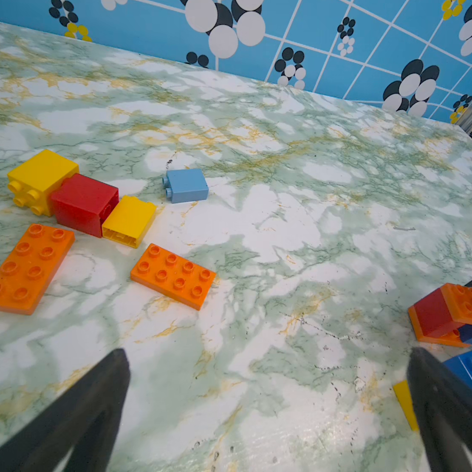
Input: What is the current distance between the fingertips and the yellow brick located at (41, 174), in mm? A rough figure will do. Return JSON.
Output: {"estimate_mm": 248}
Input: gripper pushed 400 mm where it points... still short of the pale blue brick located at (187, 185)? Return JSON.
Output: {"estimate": false}
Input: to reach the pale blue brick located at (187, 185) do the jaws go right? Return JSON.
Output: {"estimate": false}
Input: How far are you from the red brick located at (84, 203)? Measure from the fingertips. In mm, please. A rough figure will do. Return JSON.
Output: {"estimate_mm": 211}
